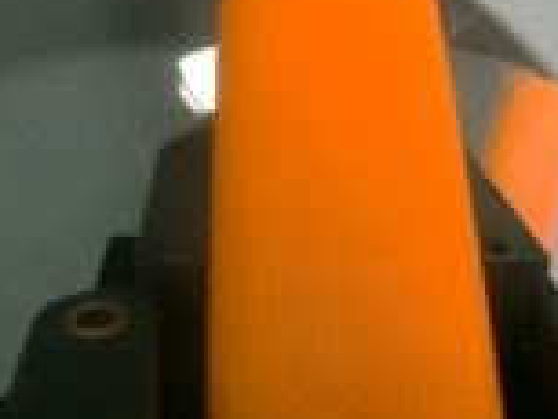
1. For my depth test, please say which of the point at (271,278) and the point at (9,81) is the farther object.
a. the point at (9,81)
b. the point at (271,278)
a
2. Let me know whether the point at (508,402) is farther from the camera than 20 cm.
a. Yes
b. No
b
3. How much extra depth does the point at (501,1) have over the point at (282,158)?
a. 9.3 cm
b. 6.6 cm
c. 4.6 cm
a
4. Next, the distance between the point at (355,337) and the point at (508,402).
2.2 cm
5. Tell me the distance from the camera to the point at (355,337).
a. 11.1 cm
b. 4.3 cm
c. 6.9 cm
c
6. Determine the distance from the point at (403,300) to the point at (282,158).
1.7 cm
